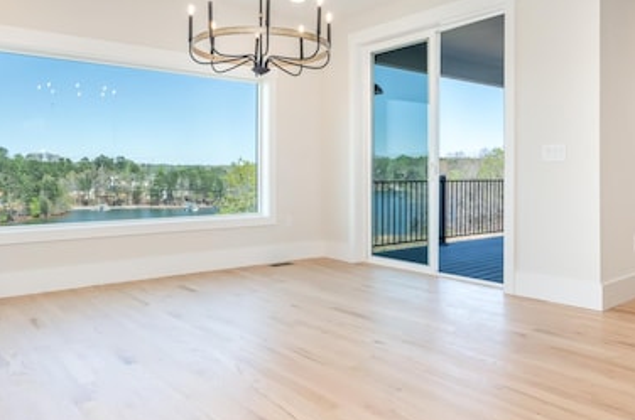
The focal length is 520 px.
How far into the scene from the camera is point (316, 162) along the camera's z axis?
6.14 m

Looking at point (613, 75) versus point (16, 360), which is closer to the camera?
point (16, 360)

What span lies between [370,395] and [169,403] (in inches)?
34.5

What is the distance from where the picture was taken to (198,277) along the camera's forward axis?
4.92 m

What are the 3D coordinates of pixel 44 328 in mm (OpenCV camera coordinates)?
(-1752, 750, 3274)

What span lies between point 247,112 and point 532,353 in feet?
12.8

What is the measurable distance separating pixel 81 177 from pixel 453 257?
13.6 ft

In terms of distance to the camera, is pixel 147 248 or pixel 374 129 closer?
pixel 147 248

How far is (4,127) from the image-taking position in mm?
4163

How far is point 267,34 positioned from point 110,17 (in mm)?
2155

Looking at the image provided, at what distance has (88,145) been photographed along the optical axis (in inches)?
183

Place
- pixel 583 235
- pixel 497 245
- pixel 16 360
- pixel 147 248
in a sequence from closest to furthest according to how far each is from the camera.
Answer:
pixel 16 360
pixel 583 235
pixel 147 248
pixel 497 245

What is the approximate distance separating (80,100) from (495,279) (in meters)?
4.17

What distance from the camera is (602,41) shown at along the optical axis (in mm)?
3830

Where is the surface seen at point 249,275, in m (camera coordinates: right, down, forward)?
(-0.68, 0.63, 5.04)

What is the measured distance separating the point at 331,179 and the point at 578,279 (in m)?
2.90

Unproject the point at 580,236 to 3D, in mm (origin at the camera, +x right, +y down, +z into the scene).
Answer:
(1966, 191, 3996)

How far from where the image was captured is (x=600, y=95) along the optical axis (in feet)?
12.7

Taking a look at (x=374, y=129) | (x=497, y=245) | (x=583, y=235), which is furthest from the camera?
(x=497, y=245)

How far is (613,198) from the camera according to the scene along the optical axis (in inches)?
159

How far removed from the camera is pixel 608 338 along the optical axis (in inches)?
128

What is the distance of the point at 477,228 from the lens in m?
8.20

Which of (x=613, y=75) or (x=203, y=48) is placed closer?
(x=613, y=75)
